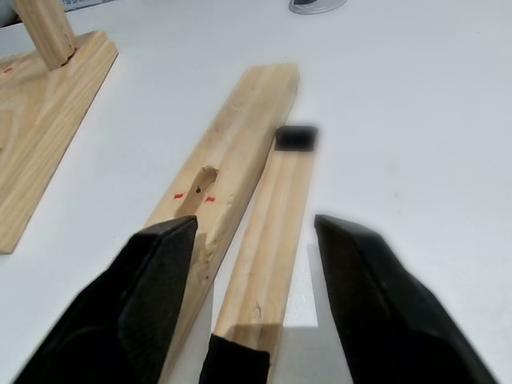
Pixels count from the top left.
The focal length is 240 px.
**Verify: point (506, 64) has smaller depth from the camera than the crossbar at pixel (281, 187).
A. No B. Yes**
A

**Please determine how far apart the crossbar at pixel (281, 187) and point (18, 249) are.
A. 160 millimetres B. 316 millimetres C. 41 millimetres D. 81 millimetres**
A

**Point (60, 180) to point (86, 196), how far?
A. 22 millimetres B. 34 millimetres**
B

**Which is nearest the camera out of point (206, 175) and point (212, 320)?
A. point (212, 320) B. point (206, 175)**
A

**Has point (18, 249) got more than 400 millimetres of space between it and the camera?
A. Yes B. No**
B

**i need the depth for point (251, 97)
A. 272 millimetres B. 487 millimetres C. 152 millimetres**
C

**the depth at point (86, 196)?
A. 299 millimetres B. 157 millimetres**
B

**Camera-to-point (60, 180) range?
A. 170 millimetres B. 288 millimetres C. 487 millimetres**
A

